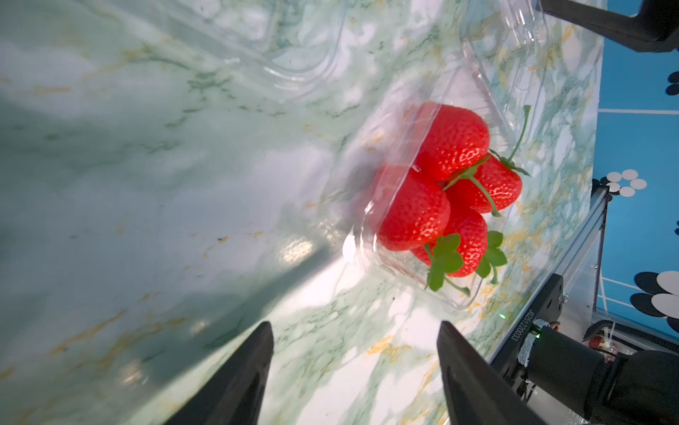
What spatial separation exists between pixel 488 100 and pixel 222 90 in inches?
6.94

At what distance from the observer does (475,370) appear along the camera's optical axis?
0.227ft

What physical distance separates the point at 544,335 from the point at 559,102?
24.3cm

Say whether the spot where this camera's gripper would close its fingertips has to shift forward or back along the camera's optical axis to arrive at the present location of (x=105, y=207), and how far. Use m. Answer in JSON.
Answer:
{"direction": "back", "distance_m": 0.024}

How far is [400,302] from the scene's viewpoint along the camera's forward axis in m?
0.156

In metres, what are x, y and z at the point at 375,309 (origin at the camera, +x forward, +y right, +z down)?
(0.144, 0.015, 0.062)

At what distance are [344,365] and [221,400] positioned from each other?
0.299 ft

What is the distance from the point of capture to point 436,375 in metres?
0.197

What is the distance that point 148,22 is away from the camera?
0.070m

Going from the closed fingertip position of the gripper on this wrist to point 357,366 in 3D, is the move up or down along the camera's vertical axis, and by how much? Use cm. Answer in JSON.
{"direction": "down", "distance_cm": 4.3}

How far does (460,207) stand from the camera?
13.1 cm

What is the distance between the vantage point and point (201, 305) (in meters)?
0.091

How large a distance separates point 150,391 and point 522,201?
0.964 ft

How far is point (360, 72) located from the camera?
113mm

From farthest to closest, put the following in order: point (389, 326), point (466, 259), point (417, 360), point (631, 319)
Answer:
point (631, 319) → point (417, 360) → point (389, 326) → point (466, 259)

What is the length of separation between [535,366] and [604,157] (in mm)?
366

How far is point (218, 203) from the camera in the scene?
0.289 ft

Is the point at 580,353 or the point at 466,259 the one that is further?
the point at 580,353

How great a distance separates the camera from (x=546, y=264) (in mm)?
308

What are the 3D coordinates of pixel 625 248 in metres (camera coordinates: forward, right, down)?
(0.445, 0.515, 0.087)

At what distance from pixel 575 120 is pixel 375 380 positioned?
1.145ft

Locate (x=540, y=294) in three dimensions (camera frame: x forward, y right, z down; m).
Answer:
(0.309, 0.247, 0.115)

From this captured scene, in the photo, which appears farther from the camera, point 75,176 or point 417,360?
point 417,360

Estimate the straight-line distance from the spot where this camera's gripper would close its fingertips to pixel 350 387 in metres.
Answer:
0.073

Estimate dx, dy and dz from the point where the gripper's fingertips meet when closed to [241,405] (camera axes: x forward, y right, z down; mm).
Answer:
(-18, -36, 12)

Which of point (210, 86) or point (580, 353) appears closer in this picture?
point (210, 86)

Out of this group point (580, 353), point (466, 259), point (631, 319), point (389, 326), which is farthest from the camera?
point (631, 319)
